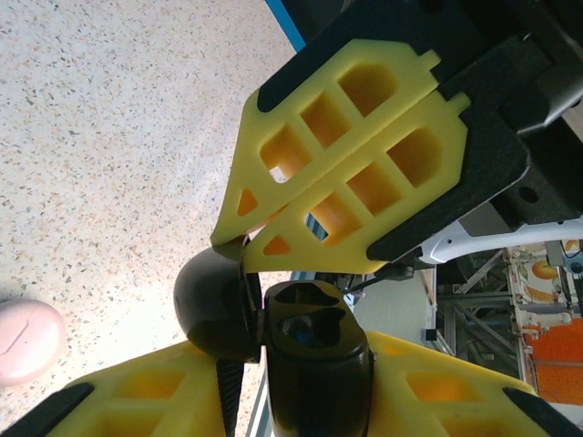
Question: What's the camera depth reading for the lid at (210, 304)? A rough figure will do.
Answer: Around 0.07 m

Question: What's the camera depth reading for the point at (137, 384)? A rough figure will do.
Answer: Around 0.07 m

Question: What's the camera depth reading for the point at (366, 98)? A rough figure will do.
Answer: Around 0.08 m

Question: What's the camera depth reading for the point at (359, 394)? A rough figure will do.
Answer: Around 0.07 m

